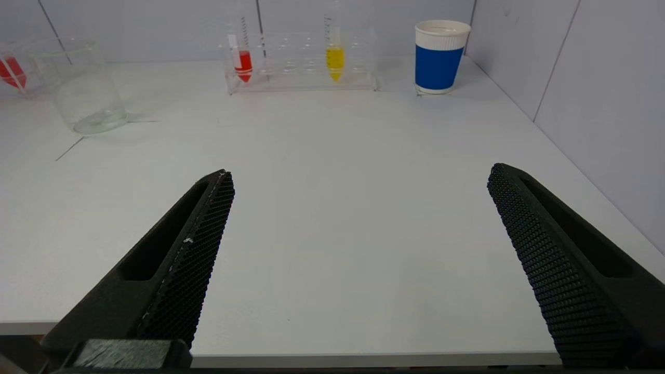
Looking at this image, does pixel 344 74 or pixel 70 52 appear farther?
pixel 344 74

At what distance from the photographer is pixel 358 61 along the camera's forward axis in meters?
0.554

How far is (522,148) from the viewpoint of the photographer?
39.8cm

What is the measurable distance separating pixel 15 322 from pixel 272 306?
0.597 feet

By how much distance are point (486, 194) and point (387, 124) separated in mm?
168

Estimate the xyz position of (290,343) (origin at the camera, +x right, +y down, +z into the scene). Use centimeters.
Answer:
(-3.0, 10.1, 22.4)

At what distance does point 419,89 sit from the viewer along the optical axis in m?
0.523

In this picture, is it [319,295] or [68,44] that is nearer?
[319,295]

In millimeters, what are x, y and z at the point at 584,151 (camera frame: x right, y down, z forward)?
(264, -42, 355)

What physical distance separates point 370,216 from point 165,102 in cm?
39.9

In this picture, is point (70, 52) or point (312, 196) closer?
point (312, 196)

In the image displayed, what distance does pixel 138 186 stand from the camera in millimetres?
362

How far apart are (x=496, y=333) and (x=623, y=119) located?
0.766 ft

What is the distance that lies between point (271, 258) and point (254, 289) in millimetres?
30

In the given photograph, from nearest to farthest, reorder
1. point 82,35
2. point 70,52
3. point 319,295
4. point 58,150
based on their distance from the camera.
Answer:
1. point 319,295
2. point 70,52
3. point 58,150
4. point 82,35

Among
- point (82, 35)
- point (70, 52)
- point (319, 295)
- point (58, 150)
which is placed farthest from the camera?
point (82, 35)

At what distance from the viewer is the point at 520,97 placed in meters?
0.477

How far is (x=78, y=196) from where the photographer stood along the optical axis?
351 mm

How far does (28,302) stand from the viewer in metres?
0.252

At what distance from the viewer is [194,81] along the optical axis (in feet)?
1.937

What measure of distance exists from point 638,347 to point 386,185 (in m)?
0.292

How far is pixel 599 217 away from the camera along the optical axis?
1.005 ft

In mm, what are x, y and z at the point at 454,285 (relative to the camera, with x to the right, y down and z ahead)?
(91, 71, 255)
